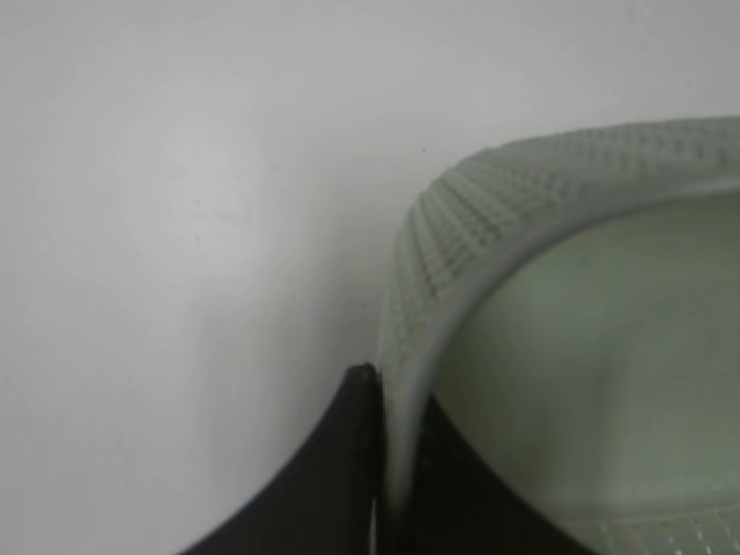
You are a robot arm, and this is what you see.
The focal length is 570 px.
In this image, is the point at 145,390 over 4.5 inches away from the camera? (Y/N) Y
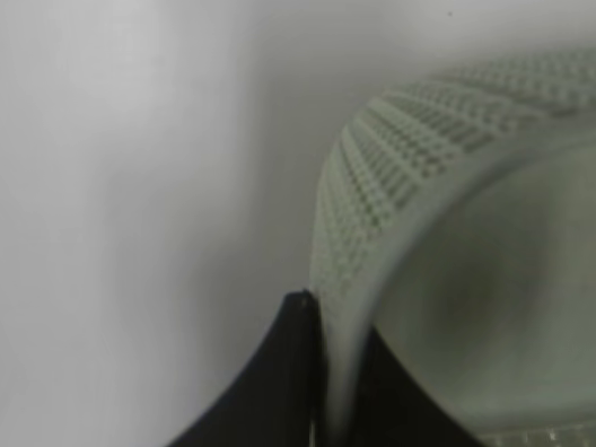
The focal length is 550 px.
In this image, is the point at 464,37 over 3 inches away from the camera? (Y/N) Y
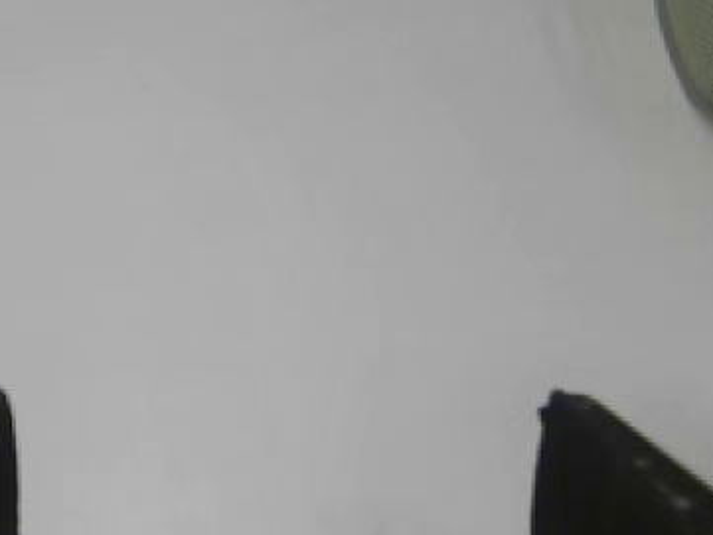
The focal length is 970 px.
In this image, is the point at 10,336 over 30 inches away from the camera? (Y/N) N
